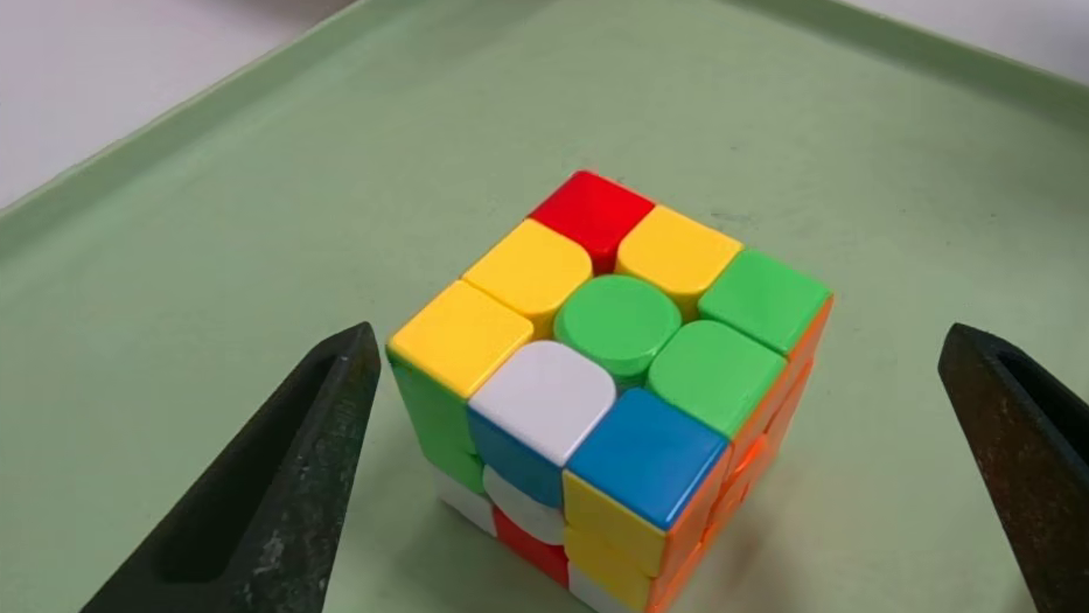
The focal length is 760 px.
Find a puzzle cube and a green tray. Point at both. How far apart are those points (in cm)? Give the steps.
Puzzle cube: pixel (611, 401), depth ≈ 11.5 cm
Green tray: pixel (86, 304), depth ≈ 19.6 cm
Gap across the image ≈ 13.7 cm
Depth gap = 19.6 − 11.5 = 8.1 cm
Distance = √(gap across the image² + depth gap²) = √(13.7² + 8.1²) = 15.9 cm
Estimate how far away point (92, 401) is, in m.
0.179
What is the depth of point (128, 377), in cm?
18.4
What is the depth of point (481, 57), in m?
0.264
